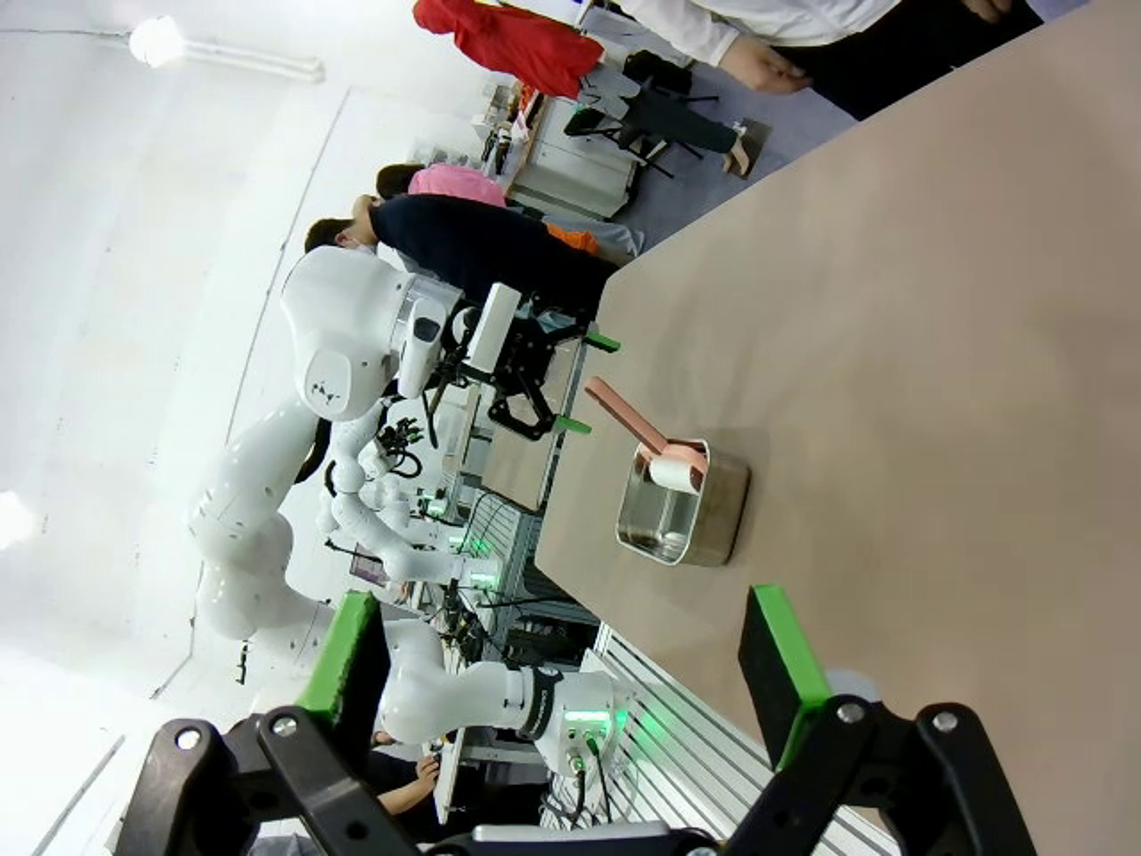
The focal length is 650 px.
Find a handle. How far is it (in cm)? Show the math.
Pixel: (599, 391)
Edge pixels: (587, 380), (663, 447)
Span in pixels = sqrt((663 - 587)**2 + (447 - 380)**2) = 101 px
Actual span ~ 10.5 cm
Distance = focal length * actual span / span in pixels = 650 * 10.5 / 101 = 67.6 cm
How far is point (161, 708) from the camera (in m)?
3.348
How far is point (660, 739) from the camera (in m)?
0.883
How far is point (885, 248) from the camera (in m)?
0.499
